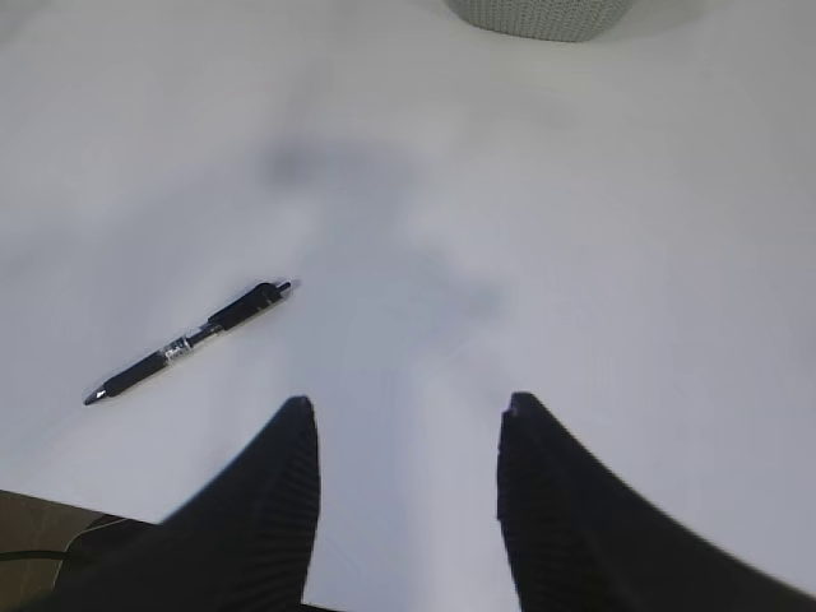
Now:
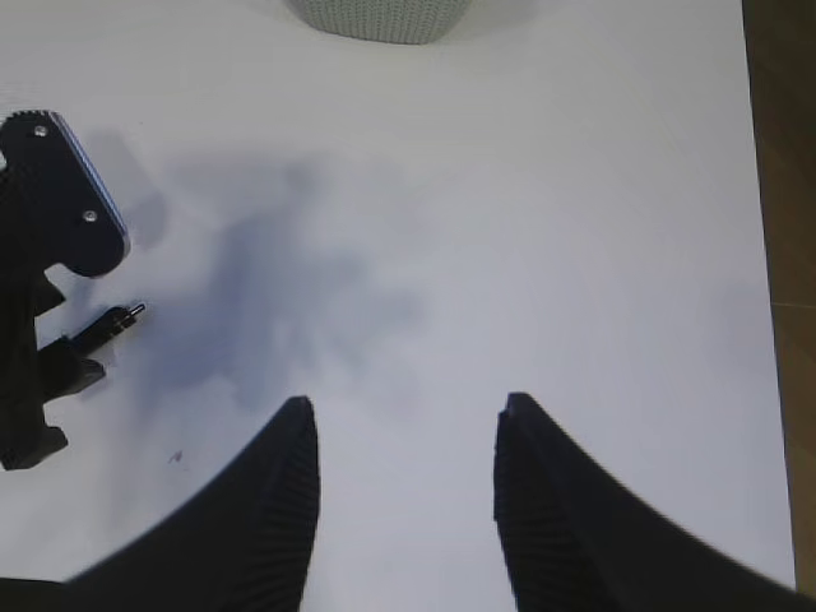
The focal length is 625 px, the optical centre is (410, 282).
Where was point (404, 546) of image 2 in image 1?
hidden
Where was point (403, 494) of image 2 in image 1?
hidden
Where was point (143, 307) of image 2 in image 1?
[289, 285]
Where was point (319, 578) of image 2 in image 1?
[434, 568]
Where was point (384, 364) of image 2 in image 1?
[513, 364]
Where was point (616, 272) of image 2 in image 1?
[774, 294]
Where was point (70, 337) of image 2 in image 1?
[223, 307]
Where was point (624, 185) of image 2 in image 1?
[790, 201]
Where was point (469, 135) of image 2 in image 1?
[621, 138]
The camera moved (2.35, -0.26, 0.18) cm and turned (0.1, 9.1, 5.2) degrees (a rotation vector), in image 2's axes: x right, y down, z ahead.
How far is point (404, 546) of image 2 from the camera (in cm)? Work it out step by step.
In image 1: hidden, so can't triangulate
Estimated depth ≈ 38.1 cm
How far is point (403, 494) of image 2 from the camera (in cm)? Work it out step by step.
In image 1: hidden, so can't triangulate
Estimated depth ≈ 38.8 cm
